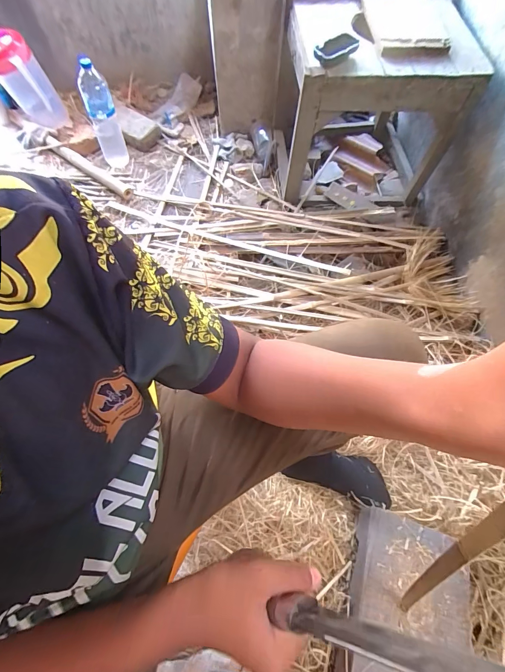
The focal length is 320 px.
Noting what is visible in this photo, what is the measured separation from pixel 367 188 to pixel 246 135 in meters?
0.48

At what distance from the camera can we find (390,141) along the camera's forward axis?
3.802 ft

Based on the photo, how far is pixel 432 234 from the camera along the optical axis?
3.142 feet

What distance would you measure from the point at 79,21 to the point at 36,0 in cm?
13.5

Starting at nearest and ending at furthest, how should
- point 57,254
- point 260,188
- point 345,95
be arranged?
point 57,254 → point 345,95 → point 260,188

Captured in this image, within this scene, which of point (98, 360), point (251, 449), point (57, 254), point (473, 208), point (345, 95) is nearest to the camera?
point (57, 254)

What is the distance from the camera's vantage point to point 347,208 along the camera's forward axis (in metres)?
1.02

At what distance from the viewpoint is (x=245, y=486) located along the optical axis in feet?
1.33

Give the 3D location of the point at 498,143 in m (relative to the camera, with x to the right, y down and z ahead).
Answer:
(0.580, -0.455, 0.754)

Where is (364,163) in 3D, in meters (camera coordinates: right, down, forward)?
(0.415, -0.639, 1.184)

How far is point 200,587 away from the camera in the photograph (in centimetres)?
26.7

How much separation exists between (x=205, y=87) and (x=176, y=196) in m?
0.58

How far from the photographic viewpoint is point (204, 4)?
42.95 inches

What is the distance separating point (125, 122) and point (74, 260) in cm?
121.1

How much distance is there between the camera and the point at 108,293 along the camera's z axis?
0.734 feet

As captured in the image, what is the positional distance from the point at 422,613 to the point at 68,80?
181.8cm

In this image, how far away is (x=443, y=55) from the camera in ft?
2.34

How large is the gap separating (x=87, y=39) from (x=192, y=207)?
0.79 m

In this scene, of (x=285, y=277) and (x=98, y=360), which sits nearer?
(x=98, y=360)

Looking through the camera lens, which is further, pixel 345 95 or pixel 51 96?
pixel 51 96

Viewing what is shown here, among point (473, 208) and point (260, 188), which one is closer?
point (473, 208)

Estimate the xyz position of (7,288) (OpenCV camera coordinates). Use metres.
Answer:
(-0.146, -0.028, 0.191)

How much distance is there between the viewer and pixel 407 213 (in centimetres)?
104.9
